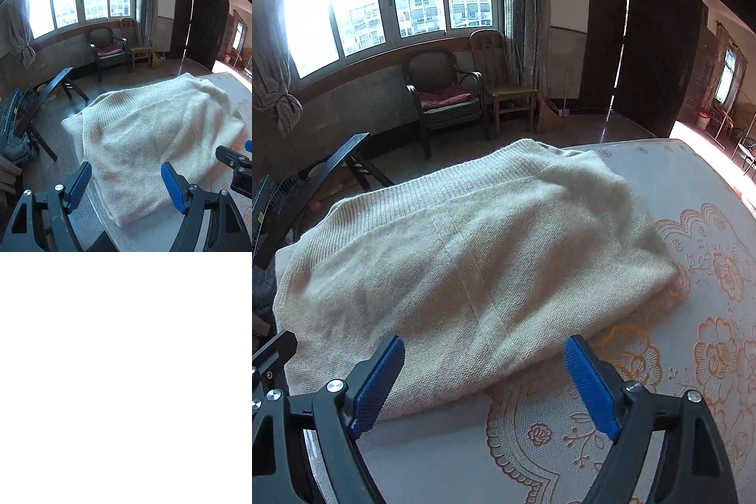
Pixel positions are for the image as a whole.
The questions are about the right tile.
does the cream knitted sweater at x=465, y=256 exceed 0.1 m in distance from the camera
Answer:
Yes.
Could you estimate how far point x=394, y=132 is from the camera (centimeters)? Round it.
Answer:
180 cm.
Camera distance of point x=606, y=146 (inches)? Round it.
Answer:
16 in.
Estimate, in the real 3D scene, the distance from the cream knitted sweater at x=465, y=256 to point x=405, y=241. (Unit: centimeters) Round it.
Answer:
6 cm.
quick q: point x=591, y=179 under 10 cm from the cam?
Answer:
No.
